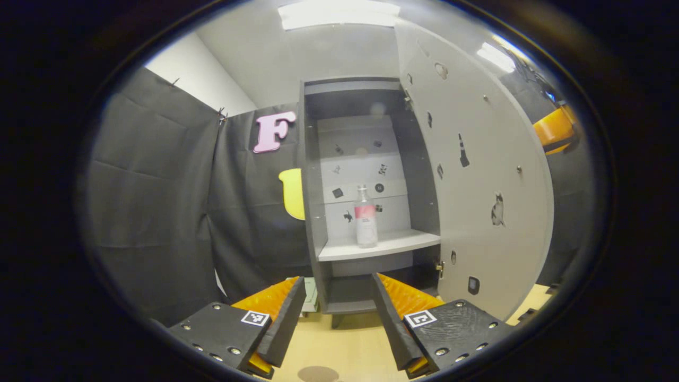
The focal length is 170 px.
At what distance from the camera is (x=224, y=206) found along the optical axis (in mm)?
914

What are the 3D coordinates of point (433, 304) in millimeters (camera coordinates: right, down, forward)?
(65, 85, 77)

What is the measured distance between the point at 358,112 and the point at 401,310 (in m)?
0.87

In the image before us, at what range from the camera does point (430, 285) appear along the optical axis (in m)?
0.43

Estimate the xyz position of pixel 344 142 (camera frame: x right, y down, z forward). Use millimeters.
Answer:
(32, -280, 792)

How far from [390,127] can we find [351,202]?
487 millimetres

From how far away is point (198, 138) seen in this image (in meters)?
0.84

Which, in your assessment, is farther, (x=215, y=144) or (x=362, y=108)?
(x=215, y=144)

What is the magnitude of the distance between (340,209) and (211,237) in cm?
88.5

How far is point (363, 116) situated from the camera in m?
0.81

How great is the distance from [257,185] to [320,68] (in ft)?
7.21

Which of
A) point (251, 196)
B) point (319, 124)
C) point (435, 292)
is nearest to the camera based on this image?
point (435, 292)

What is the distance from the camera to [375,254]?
0.44 m

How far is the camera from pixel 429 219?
0.52 m

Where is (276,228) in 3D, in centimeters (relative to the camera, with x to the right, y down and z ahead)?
(-35.5, 23.6, 91.5)

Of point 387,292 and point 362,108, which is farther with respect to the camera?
point 362,108

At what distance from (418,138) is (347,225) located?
0.50 metres

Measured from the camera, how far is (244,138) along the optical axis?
103.8 centimetres

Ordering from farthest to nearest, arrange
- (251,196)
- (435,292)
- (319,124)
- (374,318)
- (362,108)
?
(251,196) > (319,124) > (362,108) > (374,318) > (435,292)

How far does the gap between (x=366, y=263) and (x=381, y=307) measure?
62.1cm

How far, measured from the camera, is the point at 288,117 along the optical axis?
107.4 centimetres

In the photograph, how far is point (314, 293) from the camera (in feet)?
1.85

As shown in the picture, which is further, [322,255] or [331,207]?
[331,207]
